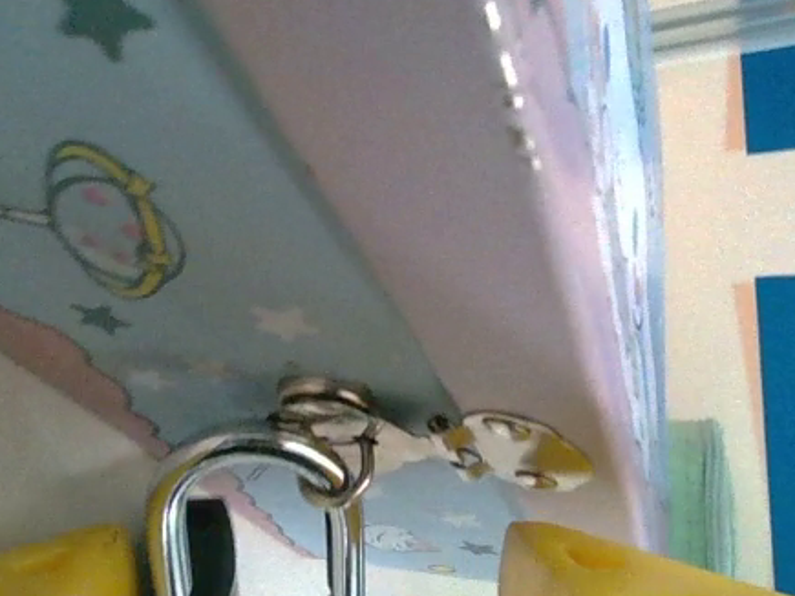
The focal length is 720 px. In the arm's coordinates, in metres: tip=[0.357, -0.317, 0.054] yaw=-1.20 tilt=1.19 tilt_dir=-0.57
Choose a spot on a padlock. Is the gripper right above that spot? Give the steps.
Padlock: at (174, 560)
Going straight down, the gripper lands at: (209, 549)
Error right in the image ≈ -0.009 m
Error up in the image ≈ 0.000 m
Image right, in the arm's axes = (cos(yaw), sin(yaw)) = (cos(-1.20), sin(-1.20)) = (0.362, -0.932)
Image up, in the arm's axes = (-sin(yaw), cos(yaw)) = (0.932, 0.362)
Move = error right × image right + error up × image up = -0.009 × (0.362, -0.932) + 0.000 × (0.932, 0.362) = (-0.003, 0.008) m
Target = tip + move = (0.357, -0.317) + (-0.003, 0.008) = (0.354, -0.309) m
Distance to move = √((-0.003)² + 0.008²) = 0.009 m
Lined up (within 0.02 m)? 0.009 < 0.02, so yes
